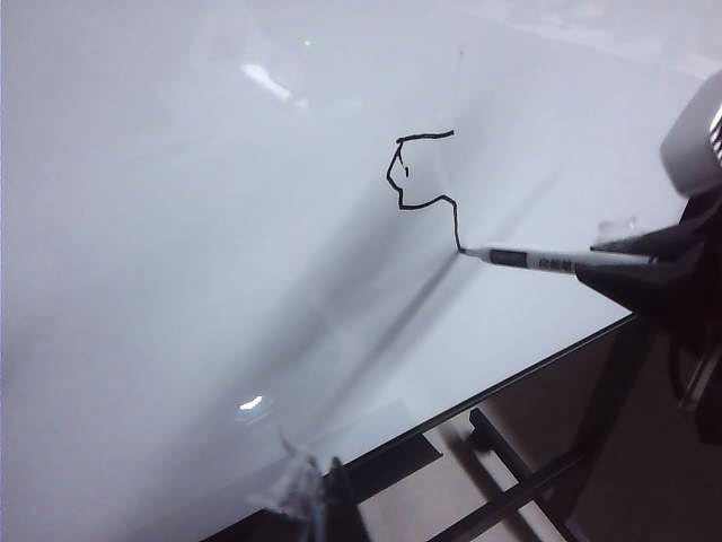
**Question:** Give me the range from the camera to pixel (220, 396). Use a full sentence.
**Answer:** Pixel (220, 396) is at a depth of 33.9 centimeters.

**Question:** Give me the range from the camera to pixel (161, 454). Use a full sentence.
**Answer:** Pixel (161, 454) is at a depth of 34.2 centimeters.

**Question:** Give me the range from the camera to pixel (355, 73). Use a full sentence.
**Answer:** Pixel (355, 73) is at a depth of 25.5 centimeters.

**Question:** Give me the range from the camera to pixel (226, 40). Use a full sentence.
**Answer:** Pixel (226, 40) is at a depth of 21.8 centimeters.

